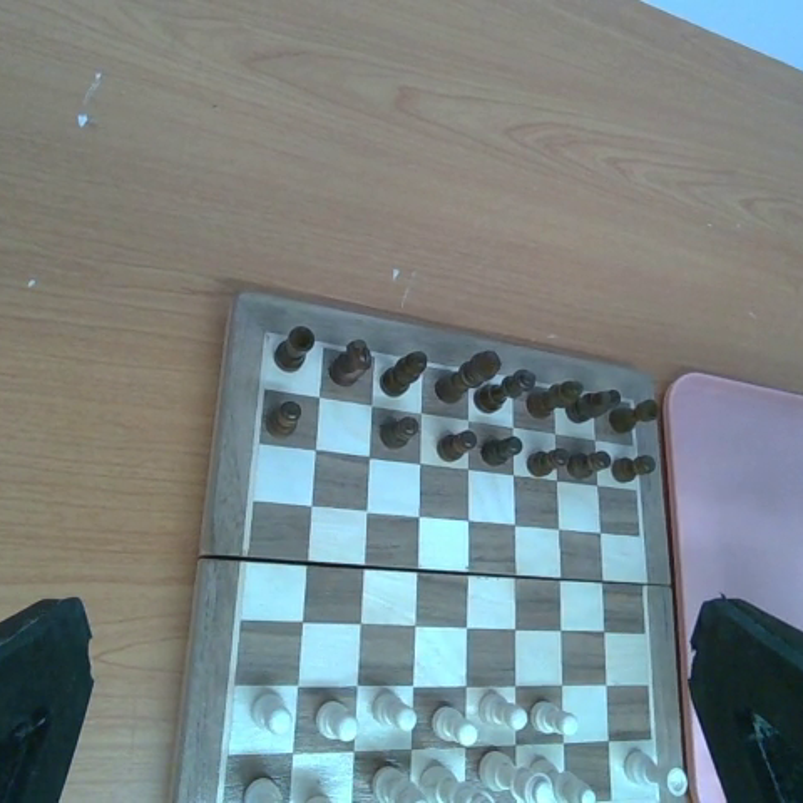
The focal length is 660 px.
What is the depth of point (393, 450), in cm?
36.8
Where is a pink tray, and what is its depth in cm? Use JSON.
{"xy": [782, 526], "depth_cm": 49.1}
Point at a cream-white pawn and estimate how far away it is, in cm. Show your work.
Pixel: (450, 726)
Edge pixels: (433, 714), (475, 742)
Size in the image = sqrt((475 - 433)**2 + (742 - 714)**2) = 50 px
Actual size ~ 2.5 cm
Depth = focal length * actual size / size in the image = 660 * 2.5 / 50 = 33.0 cm
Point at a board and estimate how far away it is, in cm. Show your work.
Pixel: (368, 567)
Edge pixels: (429, 761), (430, 327)
Size in the image = sqrt((430 - 429)**2 + (761 - 327)**2) = 434 px
Actual size ~ 23.7 cm
Depth = focal length * actual size / size in the image = 660 * 23.7 / 434 = 36.0 cm
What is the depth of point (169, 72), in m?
0.406
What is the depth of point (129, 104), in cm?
39.1
